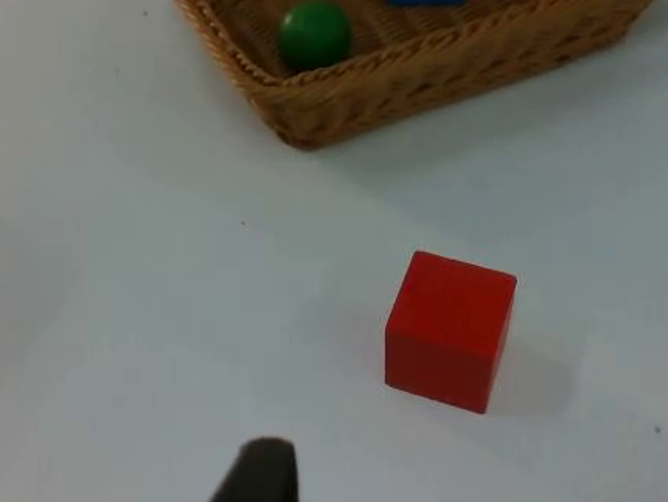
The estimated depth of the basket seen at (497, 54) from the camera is 55.5 cm.
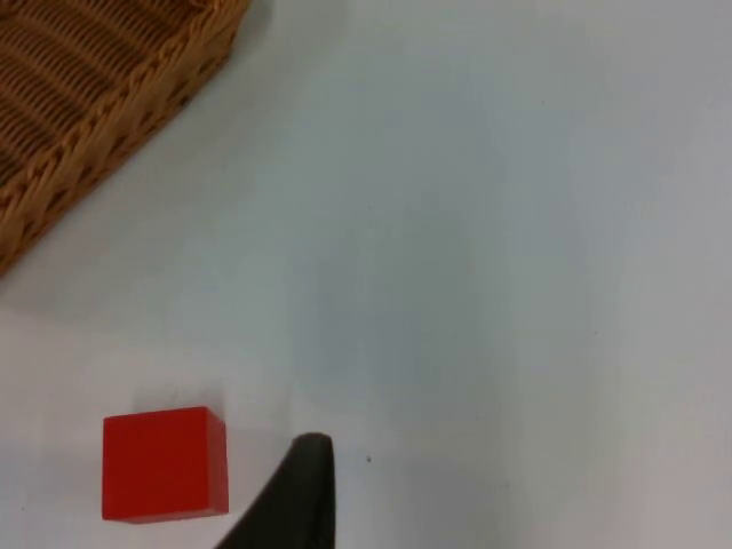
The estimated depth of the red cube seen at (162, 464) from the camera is 32.4 cm.
